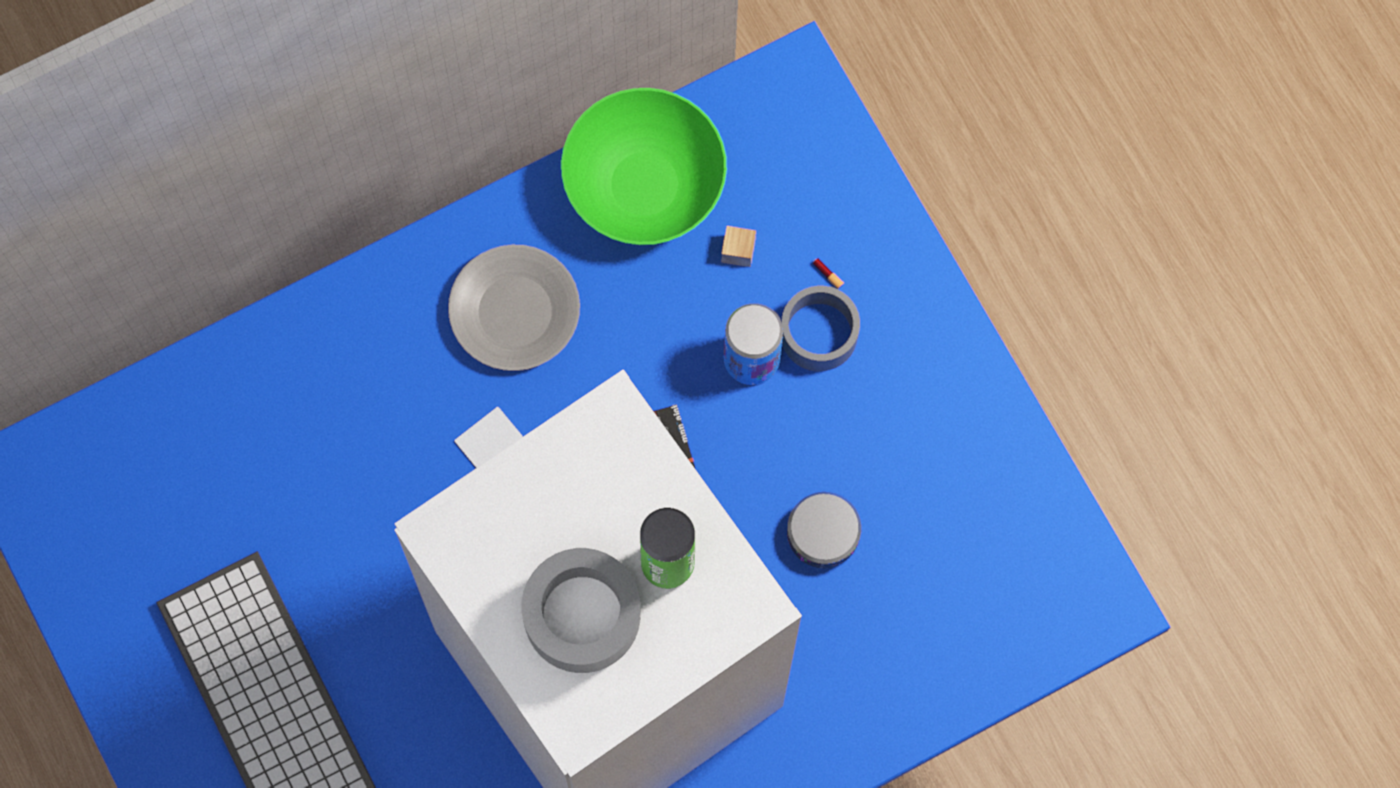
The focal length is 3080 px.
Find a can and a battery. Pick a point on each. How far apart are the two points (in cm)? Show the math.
Can: at (667, 547), depth ≈ 289.3 cm
Battery: at (828, 273), depth ≈ 365.7 cm
Offset in the image plane ≈ 34.0 cm
Depth offset = 365.7 − 289.3 = 76.4 cm
Distance = √(offset in the image plane² + depth offset²) = √(34.0² + 76.4²) = 83.6 cm
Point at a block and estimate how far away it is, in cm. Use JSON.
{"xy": [738, 246], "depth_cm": 363.9}
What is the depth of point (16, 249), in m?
3.683
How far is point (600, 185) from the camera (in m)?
3.687
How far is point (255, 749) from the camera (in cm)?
350.0
